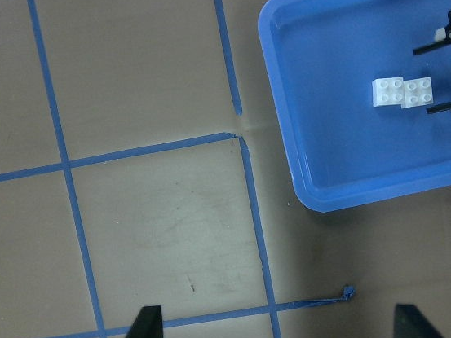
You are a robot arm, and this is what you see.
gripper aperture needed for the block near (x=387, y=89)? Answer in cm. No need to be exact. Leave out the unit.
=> 4
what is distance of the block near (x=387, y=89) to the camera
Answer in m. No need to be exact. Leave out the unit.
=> 0.46
